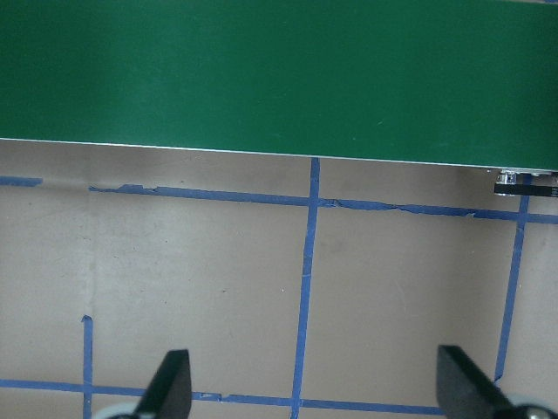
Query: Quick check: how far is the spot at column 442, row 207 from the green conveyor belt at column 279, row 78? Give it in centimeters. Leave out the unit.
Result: 23.3
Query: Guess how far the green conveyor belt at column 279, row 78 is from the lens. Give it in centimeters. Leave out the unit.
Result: 36.8
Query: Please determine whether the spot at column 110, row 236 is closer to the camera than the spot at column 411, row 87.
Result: No.
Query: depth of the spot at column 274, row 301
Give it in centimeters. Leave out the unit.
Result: 46.6
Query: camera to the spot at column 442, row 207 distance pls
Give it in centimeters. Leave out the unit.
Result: 45.5
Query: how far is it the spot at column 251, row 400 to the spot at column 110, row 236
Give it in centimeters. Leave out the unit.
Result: 25.1
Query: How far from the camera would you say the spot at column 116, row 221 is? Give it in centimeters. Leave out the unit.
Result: 45.3
